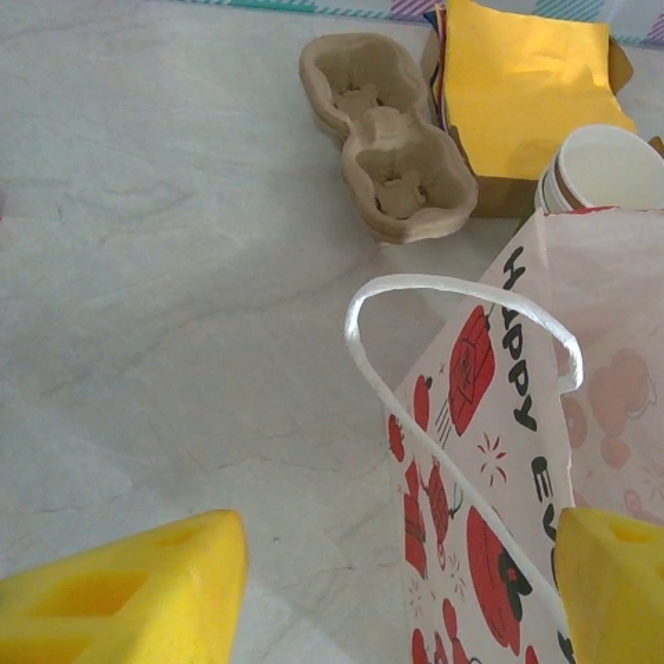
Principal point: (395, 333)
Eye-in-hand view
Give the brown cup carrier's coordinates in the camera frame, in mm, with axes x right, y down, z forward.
(14, -134, 494)
